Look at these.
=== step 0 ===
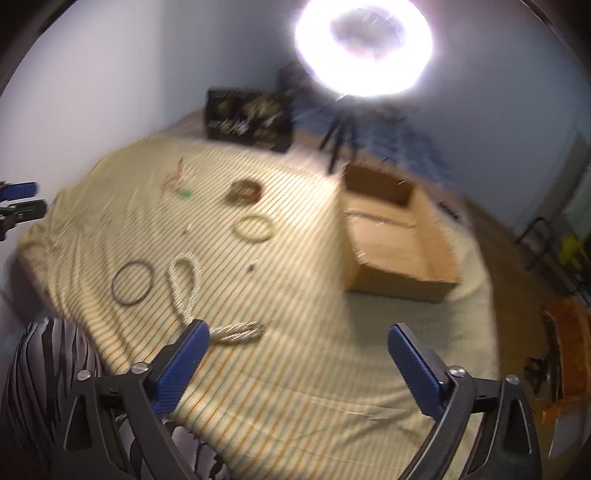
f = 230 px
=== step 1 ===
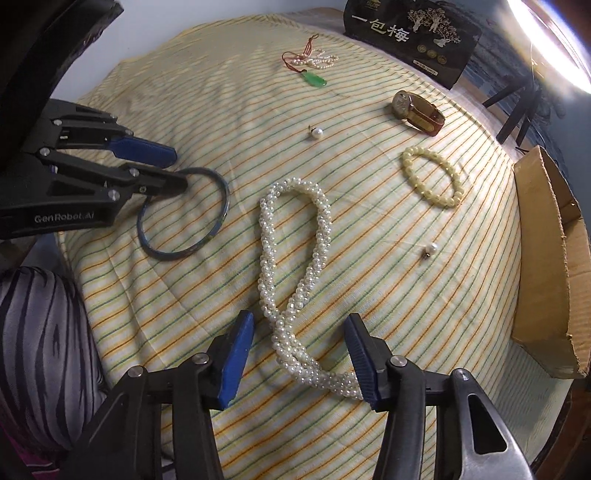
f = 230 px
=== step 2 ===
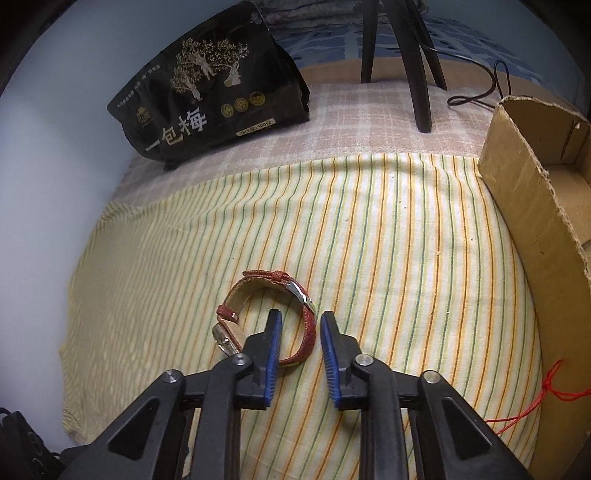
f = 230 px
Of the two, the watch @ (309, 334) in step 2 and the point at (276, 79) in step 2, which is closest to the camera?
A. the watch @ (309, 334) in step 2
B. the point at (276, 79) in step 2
A
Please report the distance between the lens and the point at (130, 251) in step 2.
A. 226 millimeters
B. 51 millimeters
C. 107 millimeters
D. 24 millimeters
A
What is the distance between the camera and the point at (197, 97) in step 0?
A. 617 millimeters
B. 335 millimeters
A
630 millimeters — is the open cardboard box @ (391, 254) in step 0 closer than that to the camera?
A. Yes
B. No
A
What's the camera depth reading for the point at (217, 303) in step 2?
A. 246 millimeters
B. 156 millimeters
B
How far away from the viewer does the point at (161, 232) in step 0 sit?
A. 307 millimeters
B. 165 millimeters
A
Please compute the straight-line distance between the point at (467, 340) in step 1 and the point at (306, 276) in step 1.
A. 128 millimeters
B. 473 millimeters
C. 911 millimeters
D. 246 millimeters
A
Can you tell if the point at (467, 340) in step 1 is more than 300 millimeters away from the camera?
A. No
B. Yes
A
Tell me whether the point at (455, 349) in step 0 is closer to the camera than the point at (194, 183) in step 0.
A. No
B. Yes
B
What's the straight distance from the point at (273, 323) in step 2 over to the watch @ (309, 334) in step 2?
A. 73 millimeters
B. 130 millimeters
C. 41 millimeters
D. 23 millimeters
D
